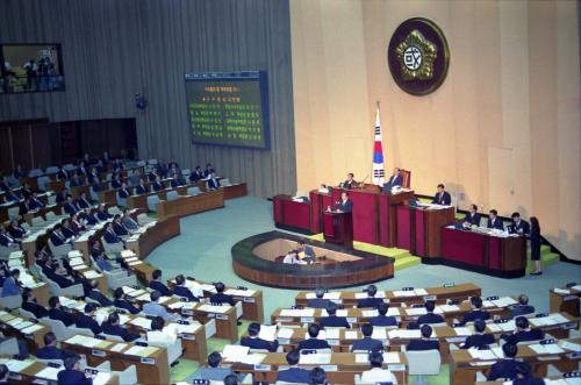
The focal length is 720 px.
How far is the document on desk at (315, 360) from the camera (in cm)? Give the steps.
Edges: (299, 358), (331, 359)
Actual size ≈ 38.2 cm
Size in the image = sqrt((331 - 299)^2 + (359 - 358)^2) = 32 px
Distance from the camera = focal length * actual size / size in the image = 720 * 38.2 / 32 = 859.5 cm
